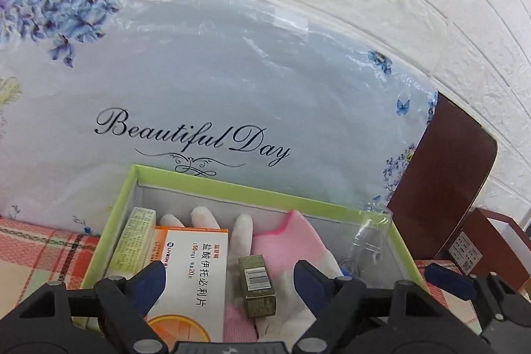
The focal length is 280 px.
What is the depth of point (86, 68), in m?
0.182
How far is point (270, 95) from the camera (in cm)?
21.6
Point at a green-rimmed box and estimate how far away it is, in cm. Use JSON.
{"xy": [163, 191], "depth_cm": 25.2}
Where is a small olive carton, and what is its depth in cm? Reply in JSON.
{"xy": [256, 284], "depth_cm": 21.1}
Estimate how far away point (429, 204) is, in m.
0.316
